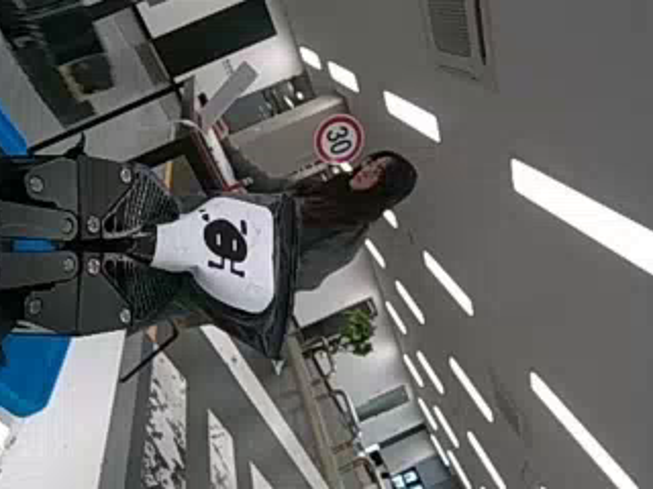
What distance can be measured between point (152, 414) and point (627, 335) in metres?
2.863

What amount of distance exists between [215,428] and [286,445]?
207.6 cm

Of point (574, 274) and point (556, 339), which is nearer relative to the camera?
point (574, 274)

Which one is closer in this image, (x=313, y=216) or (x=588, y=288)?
(x=313, y=216)

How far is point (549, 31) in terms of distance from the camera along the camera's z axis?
231.3 cm

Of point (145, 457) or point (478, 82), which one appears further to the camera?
point (478, 82)

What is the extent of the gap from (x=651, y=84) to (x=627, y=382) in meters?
2.040

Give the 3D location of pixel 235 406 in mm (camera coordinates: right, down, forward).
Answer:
(-793, 1415, 3842)

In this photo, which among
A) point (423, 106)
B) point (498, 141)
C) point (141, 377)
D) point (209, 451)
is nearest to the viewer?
point (141, 377)

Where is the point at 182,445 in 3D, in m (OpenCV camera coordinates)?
(-0.827, 1.155, 2.518)

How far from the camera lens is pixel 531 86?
8.602ft

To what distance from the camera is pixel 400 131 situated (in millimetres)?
4851

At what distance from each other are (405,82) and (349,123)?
782 millimetres

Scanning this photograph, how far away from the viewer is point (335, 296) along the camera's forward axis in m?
8.279

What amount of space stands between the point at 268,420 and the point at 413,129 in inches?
132.08

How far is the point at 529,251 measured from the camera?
3.468 meters

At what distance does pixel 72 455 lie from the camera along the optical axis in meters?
0.508

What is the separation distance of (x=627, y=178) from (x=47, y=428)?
2.603 meters

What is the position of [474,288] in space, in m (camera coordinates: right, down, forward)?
(1.574, 0.468, 4.753)

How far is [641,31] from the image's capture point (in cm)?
184.8

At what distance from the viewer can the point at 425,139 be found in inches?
171.37

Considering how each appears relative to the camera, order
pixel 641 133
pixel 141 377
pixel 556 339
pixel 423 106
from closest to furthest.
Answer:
pixel 641 133 → pixel 141 377 → pixel 556 339 → pixel 423 106

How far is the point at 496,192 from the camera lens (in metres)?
3.549
